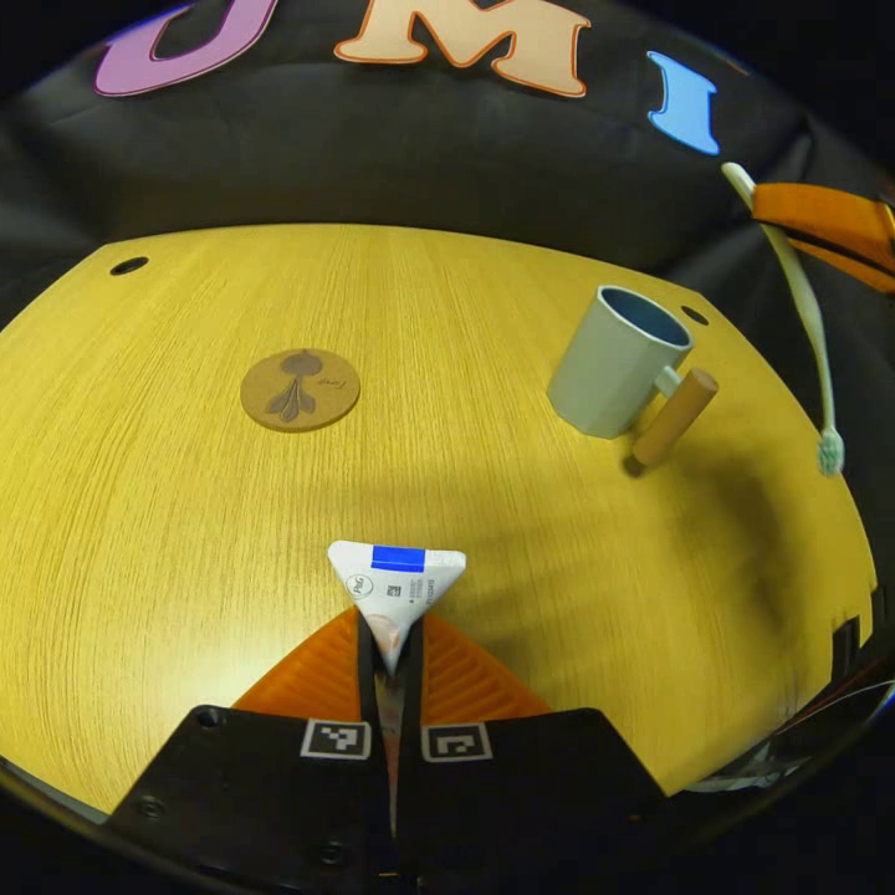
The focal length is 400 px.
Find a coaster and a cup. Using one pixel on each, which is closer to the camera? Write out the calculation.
Coaster: at (302, 383), depth ≈ 27.3 cm
Cup: at (628, 349), depth ≈ 21.8 cm
Compare the depths: 21.8 < 27.3
Closer to the camera: cup
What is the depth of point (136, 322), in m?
0.303
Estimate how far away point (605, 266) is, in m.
0.555
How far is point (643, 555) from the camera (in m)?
0.218
